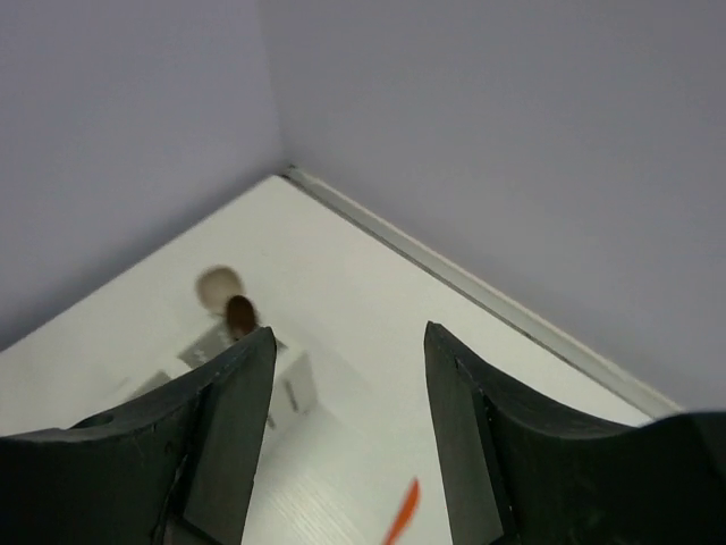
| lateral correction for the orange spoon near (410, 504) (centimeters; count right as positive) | 5.1 |
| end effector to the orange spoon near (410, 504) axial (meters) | 0.032 |
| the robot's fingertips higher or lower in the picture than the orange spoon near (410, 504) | higher |
